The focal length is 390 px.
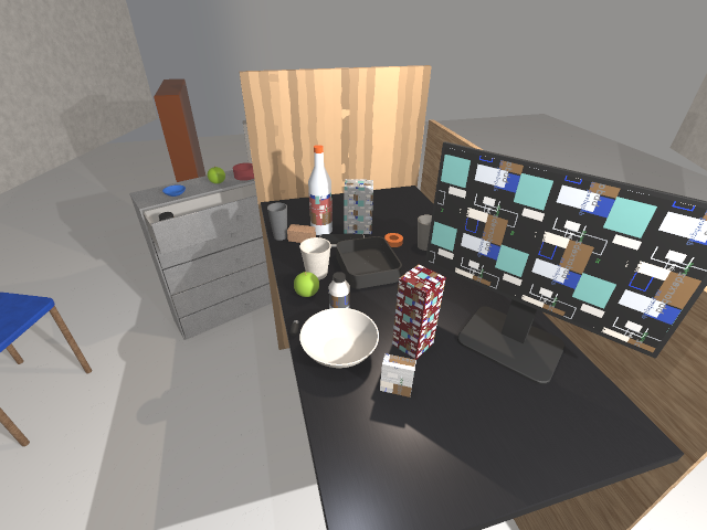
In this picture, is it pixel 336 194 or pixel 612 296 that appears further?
pixel 336 194

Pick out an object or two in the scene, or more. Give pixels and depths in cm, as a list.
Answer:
- cup (316, 261): 108.9 cm
- bottle (320, 194): 125.8 cm
- box (358, 205): 129.5 cm
- monitor (563, 255): 76.3 cm

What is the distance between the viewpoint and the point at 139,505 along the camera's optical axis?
1429mm

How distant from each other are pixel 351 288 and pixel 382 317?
144mm

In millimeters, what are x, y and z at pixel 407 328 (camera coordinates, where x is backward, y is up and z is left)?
(-871, -144, -121)

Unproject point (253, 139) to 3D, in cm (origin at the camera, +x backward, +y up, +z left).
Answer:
(-140.7, 45.8, 36.5)

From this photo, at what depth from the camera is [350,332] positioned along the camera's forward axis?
0.95 m

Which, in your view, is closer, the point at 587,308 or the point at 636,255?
the point at 636,255

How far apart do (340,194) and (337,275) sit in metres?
0.73

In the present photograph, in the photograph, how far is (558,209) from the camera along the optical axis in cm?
73.0

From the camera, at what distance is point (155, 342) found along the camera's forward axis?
6.828 ft

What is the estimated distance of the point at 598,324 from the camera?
783 millimetres

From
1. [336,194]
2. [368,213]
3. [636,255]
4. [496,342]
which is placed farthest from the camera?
[336,194]

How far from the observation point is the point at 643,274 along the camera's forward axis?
69.0 centimetres

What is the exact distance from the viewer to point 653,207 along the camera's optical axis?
2.085 ft

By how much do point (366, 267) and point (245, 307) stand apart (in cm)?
122.7

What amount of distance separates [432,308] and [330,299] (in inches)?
10.85

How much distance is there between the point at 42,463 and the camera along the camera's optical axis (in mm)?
1549
